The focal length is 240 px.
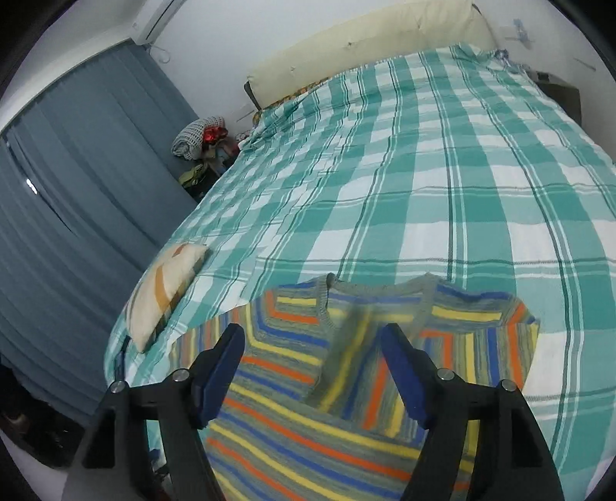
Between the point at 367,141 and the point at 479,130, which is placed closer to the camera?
the point at 479,130

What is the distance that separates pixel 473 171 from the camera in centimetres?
34.4

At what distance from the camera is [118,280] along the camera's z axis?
1.384 m

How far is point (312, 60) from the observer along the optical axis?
978 millimetres

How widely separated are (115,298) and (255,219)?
1599mm

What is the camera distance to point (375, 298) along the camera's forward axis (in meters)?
0.295

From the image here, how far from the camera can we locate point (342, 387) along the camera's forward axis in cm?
24.2

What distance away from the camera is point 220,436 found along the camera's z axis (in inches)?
10.14

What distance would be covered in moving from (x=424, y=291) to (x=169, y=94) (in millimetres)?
2587

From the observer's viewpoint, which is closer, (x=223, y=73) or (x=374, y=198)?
(x=374, y=198)

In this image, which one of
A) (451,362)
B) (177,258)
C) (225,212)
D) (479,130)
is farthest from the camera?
(225,212)

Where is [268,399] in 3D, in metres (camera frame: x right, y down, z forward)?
(-0.057, 0.179, 0.272)

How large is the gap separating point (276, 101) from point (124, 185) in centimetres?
131.7

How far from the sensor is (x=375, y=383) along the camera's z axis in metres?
0.227

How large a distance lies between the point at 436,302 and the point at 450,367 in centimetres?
7.9

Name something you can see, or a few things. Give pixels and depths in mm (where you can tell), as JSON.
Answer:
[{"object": "cream headboard", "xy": [366, 42]}, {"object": "neckline", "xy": [377, 296], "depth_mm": 296}]

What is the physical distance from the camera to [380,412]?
0.203 meters

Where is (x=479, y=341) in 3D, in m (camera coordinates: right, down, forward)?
(0.174, 0.081, 0.191)
